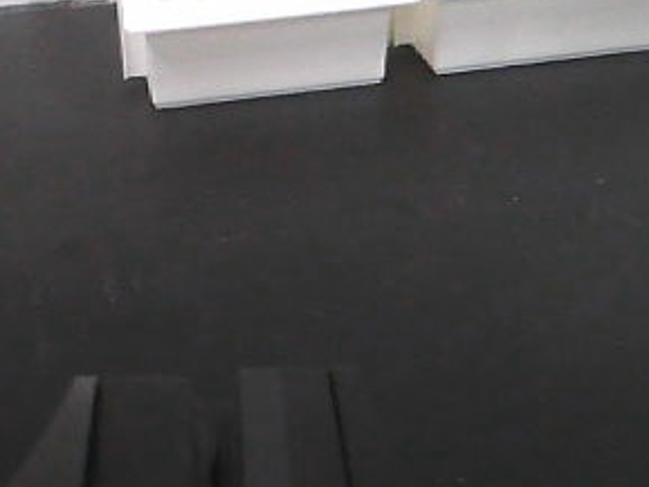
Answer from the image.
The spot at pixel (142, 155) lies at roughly 21.7 in from the camera.
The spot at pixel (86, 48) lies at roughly 26.8 in from the camera.
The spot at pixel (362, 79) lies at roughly 24.3 in from the camera.
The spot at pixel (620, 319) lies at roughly 16.9 in from the camera.
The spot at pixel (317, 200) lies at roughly 20.0 in from the camera.
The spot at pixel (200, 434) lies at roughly 4.1 in from the camera.
